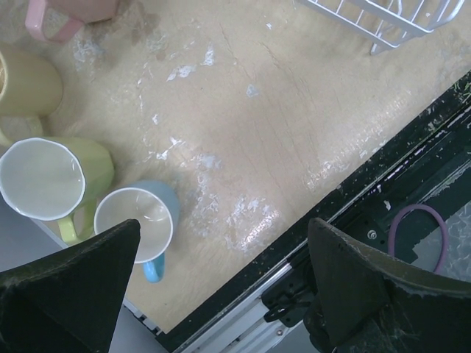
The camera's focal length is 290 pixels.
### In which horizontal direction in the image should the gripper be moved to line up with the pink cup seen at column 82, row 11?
left

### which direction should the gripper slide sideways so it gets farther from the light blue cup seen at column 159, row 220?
right

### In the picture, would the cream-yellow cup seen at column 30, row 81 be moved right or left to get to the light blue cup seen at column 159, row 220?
right

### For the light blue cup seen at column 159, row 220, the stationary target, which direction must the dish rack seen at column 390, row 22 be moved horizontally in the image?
left

